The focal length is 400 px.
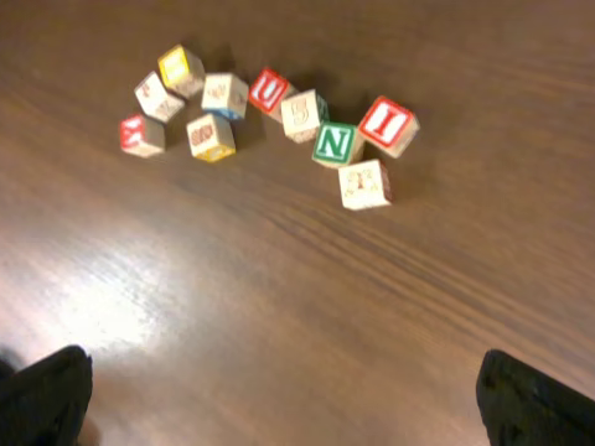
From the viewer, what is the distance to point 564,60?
276mm

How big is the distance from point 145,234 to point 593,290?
14.92 inches

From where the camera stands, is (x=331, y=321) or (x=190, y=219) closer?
(x=331, y=321)

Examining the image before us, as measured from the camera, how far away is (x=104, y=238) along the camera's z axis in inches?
17.19

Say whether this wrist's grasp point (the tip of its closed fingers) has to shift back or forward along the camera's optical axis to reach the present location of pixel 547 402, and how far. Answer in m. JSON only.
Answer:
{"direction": "back", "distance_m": 0.022}

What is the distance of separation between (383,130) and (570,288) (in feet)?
0.525

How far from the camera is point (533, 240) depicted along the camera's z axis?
27.5 centimetres

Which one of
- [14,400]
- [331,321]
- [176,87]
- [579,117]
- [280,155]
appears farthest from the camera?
[176,87]

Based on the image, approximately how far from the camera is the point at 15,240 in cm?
50.1

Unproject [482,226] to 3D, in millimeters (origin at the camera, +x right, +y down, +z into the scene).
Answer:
(130, 2, 288)

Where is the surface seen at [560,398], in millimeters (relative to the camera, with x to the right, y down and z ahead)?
(46, 30, 71)

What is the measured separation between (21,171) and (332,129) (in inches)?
17.14

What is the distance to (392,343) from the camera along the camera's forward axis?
30.5 cm

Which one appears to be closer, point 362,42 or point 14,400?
point 14,400

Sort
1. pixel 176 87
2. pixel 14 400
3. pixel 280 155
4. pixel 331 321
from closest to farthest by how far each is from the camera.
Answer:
pixel 14 400, pixel 331 321, pixel 280 155, pixel 176 87

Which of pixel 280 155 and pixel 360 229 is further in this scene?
pixel 280 155

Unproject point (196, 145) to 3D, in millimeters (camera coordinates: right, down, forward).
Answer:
(-91, -70, 359)

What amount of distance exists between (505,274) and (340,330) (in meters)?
0.127

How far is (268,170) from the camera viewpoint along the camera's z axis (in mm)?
361

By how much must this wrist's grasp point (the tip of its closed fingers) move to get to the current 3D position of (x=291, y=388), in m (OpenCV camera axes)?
(-0.001, 0.103, 0.240)

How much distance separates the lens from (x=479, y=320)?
0.930 ft

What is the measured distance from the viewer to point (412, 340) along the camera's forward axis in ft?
0.984

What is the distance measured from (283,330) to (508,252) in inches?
7.21

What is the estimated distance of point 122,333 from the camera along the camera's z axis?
0.416 m

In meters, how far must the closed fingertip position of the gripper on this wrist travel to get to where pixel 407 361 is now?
0.232

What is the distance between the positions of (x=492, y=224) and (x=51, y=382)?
0.918ft

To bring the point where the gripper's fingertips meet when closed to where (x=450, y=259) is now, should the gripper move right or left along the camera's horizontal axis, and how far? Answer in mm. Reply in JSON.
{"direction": "right", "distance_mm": 114}
